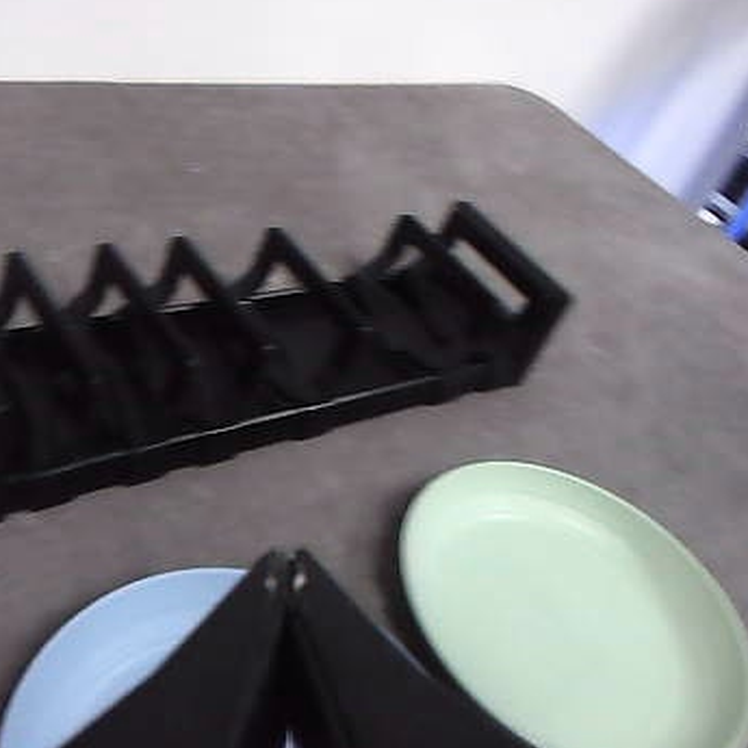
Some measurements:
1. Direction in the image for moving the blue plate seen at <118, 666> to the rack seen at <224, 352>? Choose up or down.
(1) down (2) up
2
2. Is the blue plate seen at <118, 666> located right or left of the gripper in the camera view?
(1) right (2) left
2
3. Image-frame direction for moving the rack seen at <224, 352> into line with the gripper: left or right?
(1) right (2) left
1
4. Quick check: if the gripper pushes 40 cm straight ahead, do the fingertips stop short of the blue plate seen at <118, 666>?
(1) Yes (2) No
2
